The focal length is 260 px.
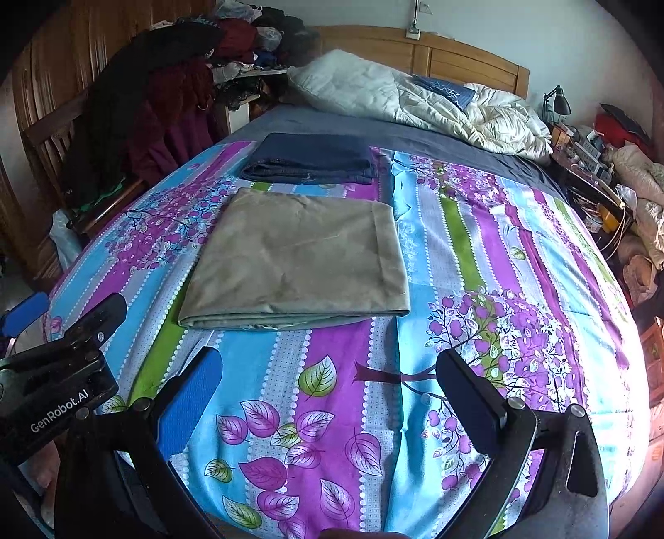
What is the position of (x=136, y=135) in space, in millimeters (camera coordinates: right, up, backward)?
(-759, 556, -669)

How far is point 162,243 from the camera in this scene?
42.9 cm

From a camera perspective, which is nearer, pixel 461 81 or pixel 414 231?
pixel 414 231

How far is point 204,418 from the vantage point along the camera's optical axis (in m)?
0.245

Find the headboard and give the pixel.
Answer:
(419, 50)

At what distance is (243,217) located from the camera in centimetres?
45.4

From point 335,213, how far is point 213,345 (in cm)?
30.1

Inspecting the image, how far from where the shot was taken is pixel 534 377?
274 millimetres

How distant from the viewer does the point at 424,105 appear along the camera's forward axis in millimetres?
945

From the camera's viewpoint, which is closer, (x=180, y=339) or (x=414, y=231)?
(x=180, y=339)

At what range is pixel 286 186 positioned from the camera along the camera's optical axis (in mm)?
572

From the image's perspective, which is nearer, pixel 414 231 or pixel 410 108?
pixel 414 231

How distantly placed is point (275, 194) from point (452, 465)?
0.546 m

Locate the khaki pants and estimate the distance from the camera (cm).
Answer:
(299, 257), 38.1 cm

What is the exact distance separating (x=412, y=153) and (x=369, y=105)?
44.9 centimetres

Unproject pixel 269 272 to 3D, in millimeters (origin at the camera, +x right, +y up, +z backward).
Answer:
(-86, 7, -361)

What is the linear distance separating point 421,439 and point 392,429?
3.8 cm

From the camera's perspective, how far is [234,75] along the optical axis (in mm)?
977

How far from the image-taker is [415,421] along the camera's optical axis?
25.3 cm
